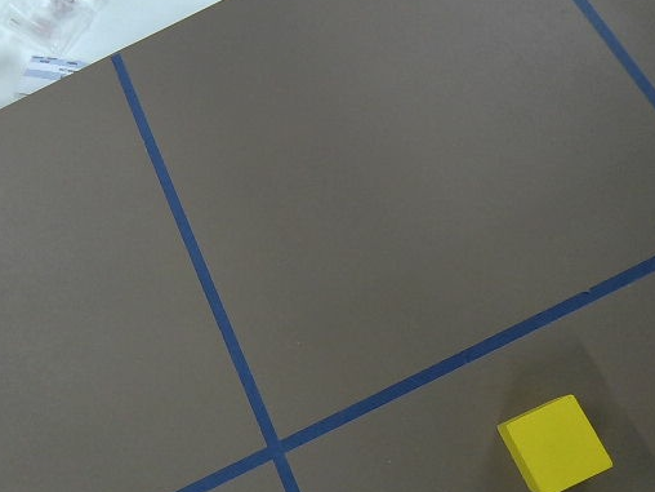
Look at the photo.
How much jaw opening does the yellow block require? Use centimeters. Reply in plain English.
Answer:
About 5.4 centimeters across.
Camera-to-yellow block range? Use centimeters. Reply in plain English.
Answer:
Close to 38.8 centimeters.
